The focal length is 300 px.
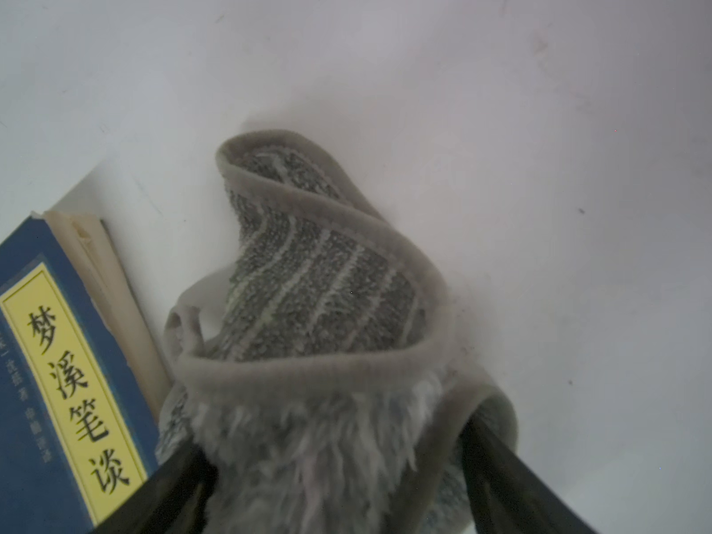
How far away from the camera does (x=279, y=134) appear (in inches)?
4.12

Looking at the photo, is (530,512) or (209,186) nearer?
(530,512)

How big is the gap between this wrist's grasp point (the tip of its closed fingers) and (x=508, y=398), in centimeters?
5.9

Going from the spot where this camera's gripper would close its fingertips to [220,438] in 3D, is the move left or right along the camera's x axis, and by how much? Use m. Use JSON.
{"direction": "left", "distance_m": 0.022}

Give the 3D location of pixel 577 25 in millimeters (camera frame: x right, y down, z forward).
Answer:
(73, -75, 105)

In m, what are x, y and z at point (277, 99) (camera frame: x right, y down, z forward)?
(-0.030, -0.059, 0.110)

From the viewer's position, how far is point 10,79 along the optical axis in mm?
117

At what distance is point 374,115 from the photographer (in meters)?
0.108

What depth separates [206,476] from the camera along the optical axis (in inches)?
2.86

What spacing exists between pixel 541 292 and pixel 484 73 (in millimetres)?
72

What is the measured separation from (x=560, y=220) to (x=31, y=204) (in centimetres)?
20.7

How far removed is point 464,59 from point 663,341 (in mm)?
109

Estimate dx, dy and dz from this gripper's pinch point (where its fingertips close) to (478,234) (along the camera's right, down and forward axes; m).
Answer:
(0.048, -0.061, 0.012)

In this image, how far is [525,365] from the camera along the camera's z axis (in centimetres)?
10.7

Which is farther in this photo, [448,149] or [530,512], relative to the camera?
[448,149]

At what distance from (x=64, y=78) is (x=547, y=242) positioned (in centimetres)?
19.7

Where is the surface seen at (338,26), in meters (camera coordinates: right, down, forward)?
(-0.007, -0.082, 0.109)

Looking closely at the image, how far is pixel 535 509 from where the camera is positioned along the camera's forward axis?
6.4cm

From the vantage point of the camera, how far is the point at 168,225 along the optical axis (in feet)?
0.370

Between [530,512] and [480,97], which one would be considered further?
[480,97]

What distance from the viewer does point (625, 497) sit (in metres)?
0.106

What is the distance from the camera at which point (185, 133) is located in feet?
0.367

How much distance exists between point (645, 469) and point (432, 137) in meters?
0.124

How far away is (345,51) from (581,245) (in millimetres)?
103

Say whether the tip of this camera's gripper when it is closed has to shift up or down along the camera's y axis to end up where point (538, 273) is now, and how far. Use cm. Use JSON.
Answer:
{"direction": "up", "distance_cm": 4.8}
